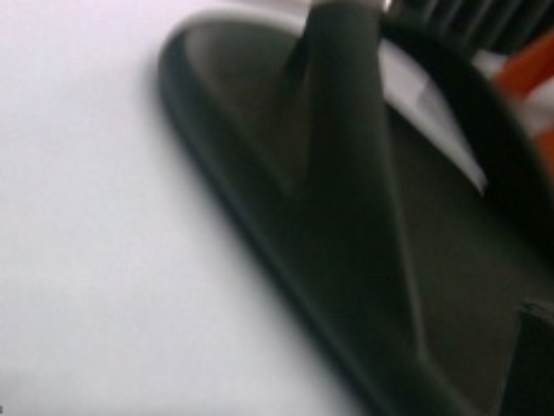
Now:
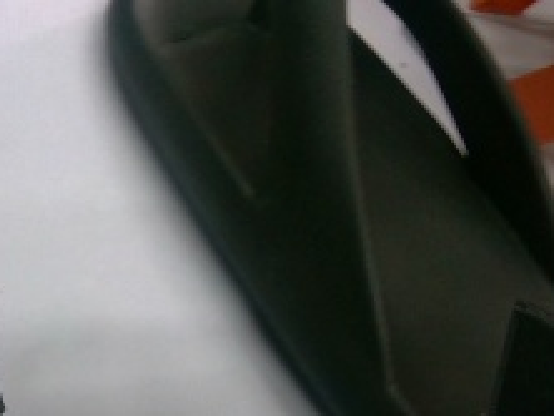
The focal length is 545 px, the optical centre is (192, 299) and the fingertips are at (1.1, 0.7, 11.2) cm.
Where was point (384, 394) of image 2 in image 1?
[415, 362]
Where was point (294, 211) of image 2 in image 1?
[333, 201]
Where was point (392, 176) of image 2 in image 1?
[419, 198]
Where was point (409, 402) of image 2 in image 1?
[440, 368]
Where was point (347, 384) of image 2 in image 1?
[379, 358]
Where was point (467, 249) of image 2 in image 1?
[491, 264]
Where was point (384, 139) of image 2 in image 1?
[412, 171]
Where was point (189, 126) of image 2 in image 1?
[234, 139]
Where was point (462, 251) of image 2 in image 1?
[486, 265]
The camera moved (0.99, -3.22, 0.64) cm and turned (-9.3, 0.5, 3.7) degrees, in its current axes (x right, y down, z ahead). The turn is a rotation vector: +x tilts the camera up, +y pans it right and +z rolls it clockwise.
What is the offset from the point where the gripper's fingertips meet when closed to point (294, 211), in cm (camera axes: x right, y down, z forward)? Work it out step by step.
Same point in image 1: (333, 201)
Lens distortion: small
With the camera's turn undone = (333, 201) rotated by (9.3, -0.5, -3.7) degrees = (324, 97)
Shift in y = 97 - 211 = -114 px
Pixels from centre = 97 - 299 = -202 px
Depth = (focal length * move down - pixels from centre * move ahead) / shift = (545 * (-3.22) - (-202) * 0.64) / (-114) = (-1754.9 - (-129.28)) / (-114) = -1625.62 / (-114) = 14.3 cm
Right of the camera = (x - centre x) * depth / focal length = (294 - 192) * 14.3 / 545 = 2.7 cm
Down from the camera = (y - centre y) * depth / focal length = (211 - 299) * 14.3 / 545 = -2.3 cm
Offset = (right, down, depth) - fingertips = (2.7, -2.3, 14.3) - (1.1, 0.7, 11.2) = (1.6, -3.0, 3.1) cm
Between the fingers? no
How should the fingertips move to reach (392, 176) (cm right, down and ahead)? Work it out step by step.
Same point in image 1: (419, 198)
Lens distortion: small
With the camera's turn undone = (419, 198) rotated by (9.3, -0.5, -3.7) degrees = (414, 88)
Shift in y = 88 - 176 = -88 px
Pixels from centre = 88 - 299 = -211 px
Depth = (focal length * move down - pixels from centre * move ahead) / shift = (545 * (-3.22) - (-211) * 0.64) / (-88) = (-1754.9 - (-135.04)) / (-88) = -1619.86 / (-88) = 18.4 cm
Right of the camera = (x - centre x) * depth / focal length = (392 - 192) * 18.4 / 545 = 6.8 cm
Down from the camera = (y - centre y) * depth / focal length = (176 - 299) * 18.4 / 545 = -4.2 cm
Offset = (right, down, depth) - fingertips = (6.8, -4.2, 18.4) - (1.1, 0.7, 11.2) = (5.7, -4.9, 7.2) cm
Between the fingers? no
